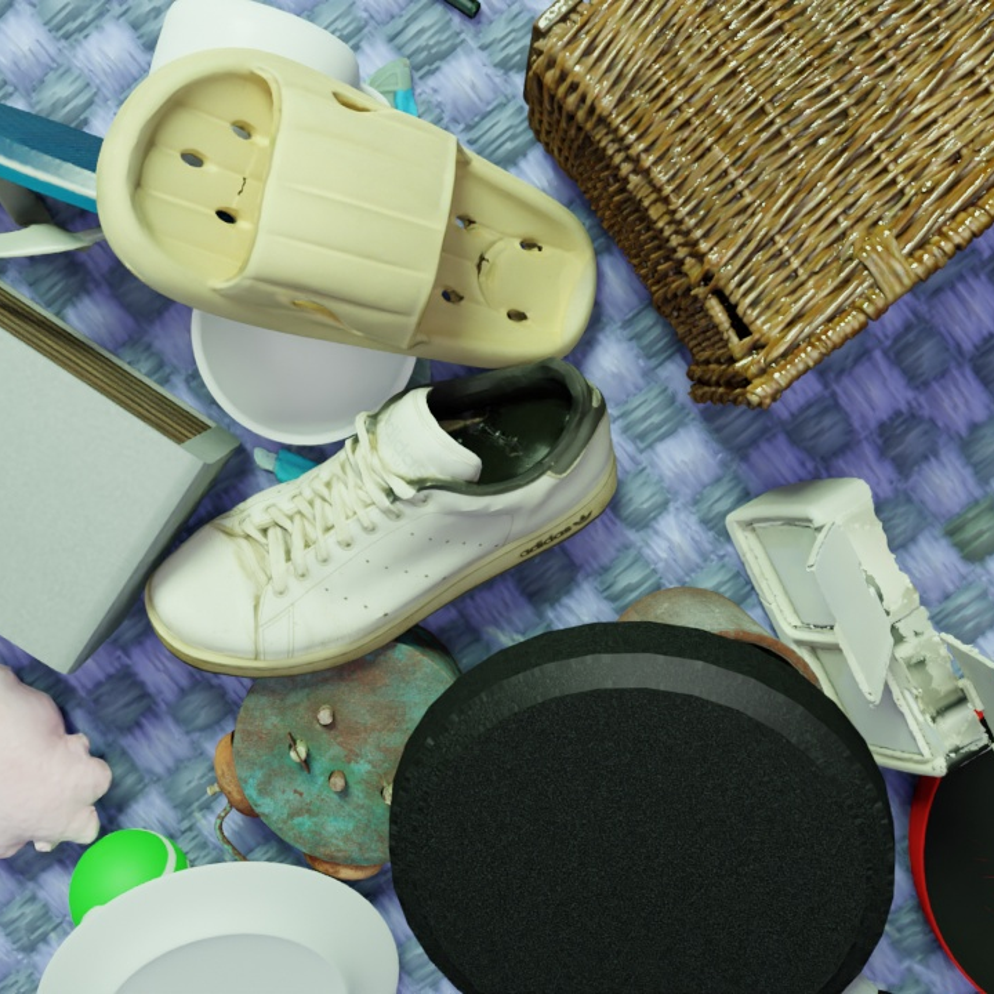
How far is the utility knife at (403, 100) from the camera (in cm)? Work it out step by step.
Edge pixels: (386, 64), (430, 380)
Real size across the line of sight ≈ 16.1 cm
Apparent size = √((430 - 386)² + (380 - 64)²) = 319 px
Focal length ≈ 1270 px
Depth = focal length × real size / apparent size = 1270 × 16.1 / 319 = 64.1 cm
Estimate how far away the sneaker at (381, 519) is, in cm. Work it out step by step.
Edge pixels: (166, 647), (601, 394)
Real size across the line of sight ≈ 23.3 cm
Apparent size = √((601 - 166)² + (647 - 394)²) = 503 px
Depth = focal length × real size / apparent size = 1270 × 23.3 / 503 = 58.8 cm
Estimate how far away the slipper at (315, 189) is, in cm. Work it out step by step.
Edge pixels: (100, 145), (592, 312)
Real size across the line of sight ≈ 22.3 cm
Apparent size = √((592 - 100)² + (312 - 145)²) = 520 px
Depth = focal length × real size / apparent size = 1270 × 22.3 / 520 = 54.5 cm
